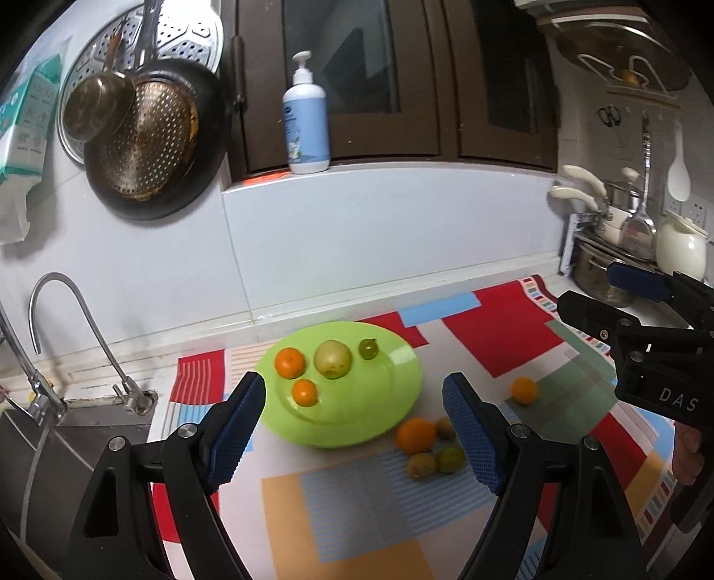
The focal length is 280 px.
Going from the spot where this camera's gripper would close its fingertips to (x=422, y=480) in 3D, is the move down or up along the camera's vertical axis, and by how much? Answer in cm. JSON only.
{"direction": "down", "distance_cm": 13.6}

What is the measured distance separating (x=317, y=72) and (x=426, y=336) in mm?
466

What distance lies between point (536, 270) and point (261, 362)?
60.1 cm

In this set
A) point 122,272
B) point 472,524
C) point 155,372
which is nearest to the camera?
point 472,524

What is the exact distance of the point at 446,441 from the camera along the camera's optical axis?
0.254m

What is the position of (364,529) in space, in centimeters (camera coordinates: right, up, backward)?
(0.9, -20.1, -18.1)

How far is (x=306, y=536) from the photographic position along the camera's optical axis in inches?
6.92

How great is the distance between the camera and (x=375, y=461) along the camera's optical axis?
246 millimetres

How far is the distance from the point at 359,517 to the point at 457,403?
0.614ft

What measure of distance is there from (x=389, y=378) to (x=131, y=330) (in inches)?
16.87

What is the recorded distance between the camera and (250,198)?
32.8 centimetres

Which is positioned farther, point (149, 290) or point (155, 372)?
point (155, 372)

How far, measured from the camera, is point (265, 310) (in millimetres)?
415

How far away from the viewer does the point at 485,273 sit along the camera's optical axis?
19.34 inches

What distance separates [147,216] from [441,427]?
0.442m

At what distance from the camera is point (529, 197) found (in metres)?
0.453

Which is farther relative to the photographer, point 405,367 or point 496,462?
point 405,367

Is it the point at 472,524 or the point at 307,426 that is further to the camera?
the point at 307,426

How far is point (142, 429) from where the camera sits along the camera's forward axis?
0.288m

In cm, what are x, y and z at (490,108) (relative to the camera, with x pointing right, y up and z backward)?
(27.8, 39.7, -40.3)

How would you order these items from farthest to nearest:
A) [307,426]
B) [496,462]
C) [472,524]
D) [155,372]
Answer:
[155,372]
[307,426]
[472,524]
[496,462]

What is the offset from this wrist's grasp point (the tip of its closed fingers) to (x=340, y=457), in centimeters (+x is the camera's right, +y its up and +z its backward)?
(-1.4, -12.6, -12.2)

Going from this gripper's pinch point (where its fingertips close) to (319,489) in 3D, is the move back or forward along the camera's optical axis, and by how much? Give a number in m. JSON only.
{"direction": "forward", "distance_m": 0.090}

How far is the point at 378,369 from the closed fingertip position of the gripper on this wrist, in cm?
23.4

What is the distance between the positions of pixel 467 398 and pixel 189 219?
1.240 ft

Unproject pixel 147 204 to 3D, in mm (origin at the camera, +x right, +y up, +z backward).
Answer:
(-260, 124, -256)

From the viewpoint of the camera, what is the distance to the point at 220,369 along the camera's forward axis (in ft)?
1.216
